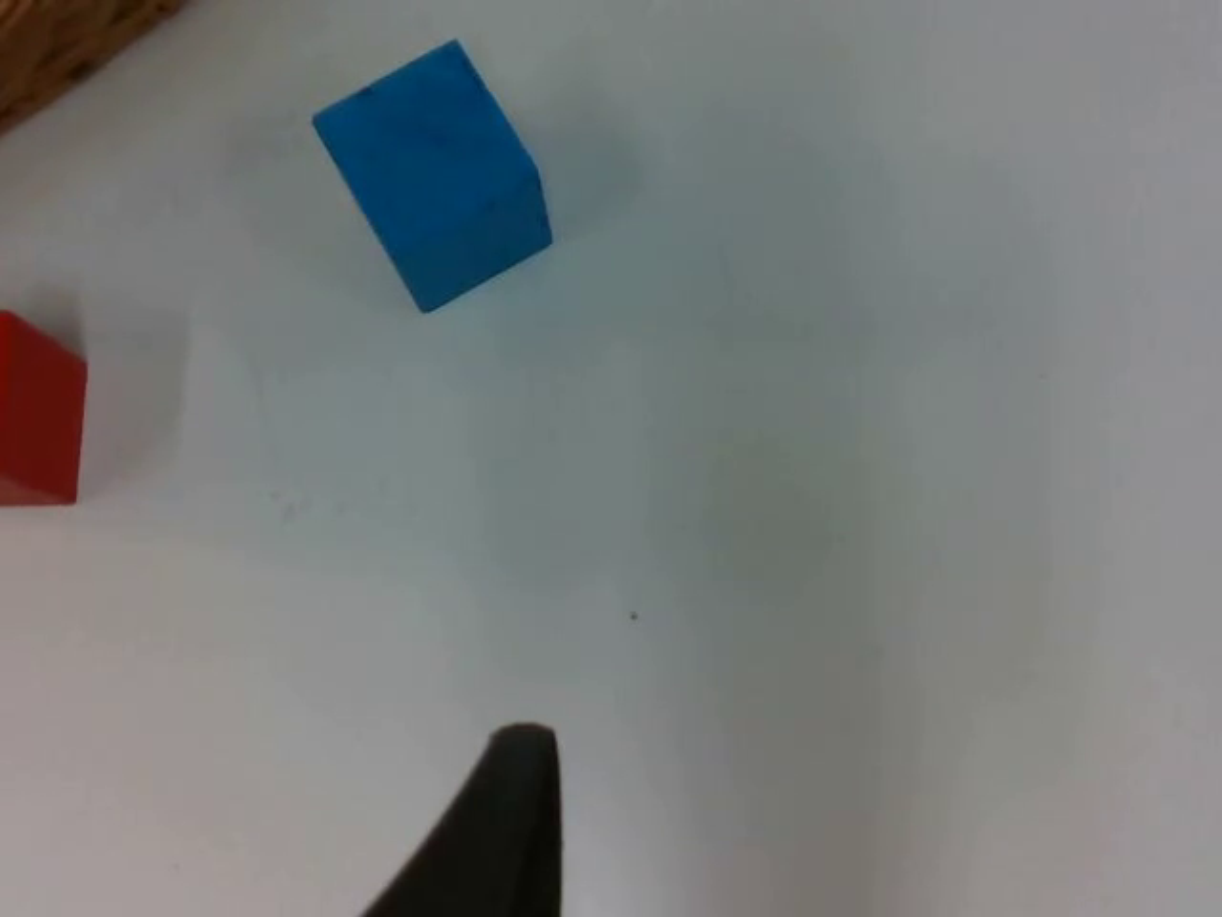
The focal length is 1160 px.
From this photo, how wide is the flat-faced blue block?
=> Approx. 1.9 inches
